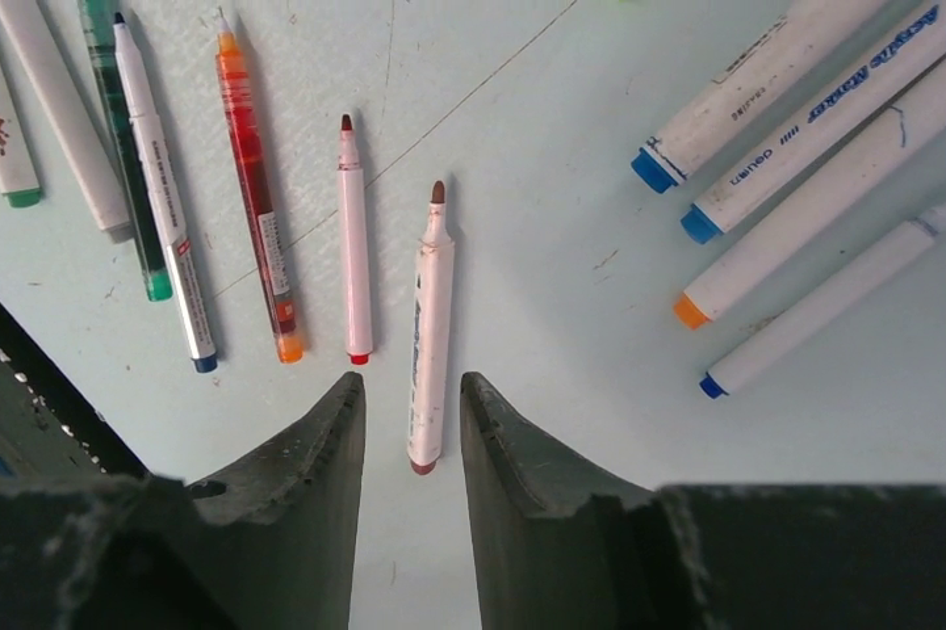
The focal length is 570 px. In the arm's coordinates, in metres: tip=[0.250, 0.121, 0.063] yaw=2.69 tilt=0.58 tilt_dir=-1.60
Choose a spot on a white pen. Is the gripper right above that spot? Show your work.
White pen: pixel (352, 183)
Where the gripper would land: (451, 315)
Error right in the image: about -0.033 m
Error up in the image: about 0.045 m
Image right, in the arm's axes = (cos(yaw), sin(yaw)) = (cos(2.69), sin(2.69)) = (-0.900, 0.436)
Image up, in the arm's axes = (-sin(yaw), cos(yaw)) = (-0.436, -0.900)
Move = error right * image right + error up * image up = -0.033 * (-0.900, 0.436) + 0.045 * (-0.436, -0.900) = (0.010, -0.055) m
Goal = tip + move = (0.250, 0.121) + (0.010, -0.055) = (0.260, 0.066) m
Distance to move = sqrt(0.010^2 + (-0.055)^2) = 0.056 m
Lined up (within 0.02 m)? 0.056 >= 0.02, so no
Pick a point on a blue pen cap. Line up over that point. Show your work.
Blue pen cap: pixel (653, 173)
Where the gripper would land: (451, 315)
Error right in the image: about 0.059 m
Error up in the image: about 0.051 m
Image right, in the arm's axes = (cos(yaw), sin(yaw)) = (cos(2.69), sin(2.69)) = (-0.900, 0.436)
Image up, in the arm's axes = (-sin(yaw), cos(yaw)) = (-0.436, -0.900)
Move = error right * image right + error up * image up = 0.059 * (-0.900, 0.436) + 0.051 * (-0.436, -0.900) = (-0.075, -0.020) m
Goal = tip + move = (0.250, 0.121) + (-0.075, -0.020) = (0.175, 0.101) m
Distance to move = sqrt((-0.075)^2 + (-0.020)^2) = 0.078 m
Lined up to begin with (within 0.02 m)? 0.078 >= 0.02, so no
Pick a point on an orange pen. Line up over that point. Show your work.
Orange pen: pixel (229, 59)
Where the gripper would land: (451, 315)
Error right in the image: about -0.072 m
Error up in the image: about 0.084 m
Image right, in the arm's axes = (cos(yaw), sin(yaw)) = (cos(2.69), sin(2.69)) = (-0.900, 0.436)
Image up, in the arm's axes = (-sin(yaw), cos(yaw)) = (-0.436, -0.900)
Move = error right * image right + error up * image up = -0.072 * (-0.900, 0.436) + 0.084 * (-0.436, -0.900) = (0.028, -0.107) m
Goal = tip + move = (0.250, 0.121) + (0.028, -0.107) = (0.278, 0.014) m
Distance to move = sqrt(0.028^2 + (-0.107)^2) = 0.111 m
Lined up to begin with (within 0.02 m)? 0.111 >= 0.02, so no
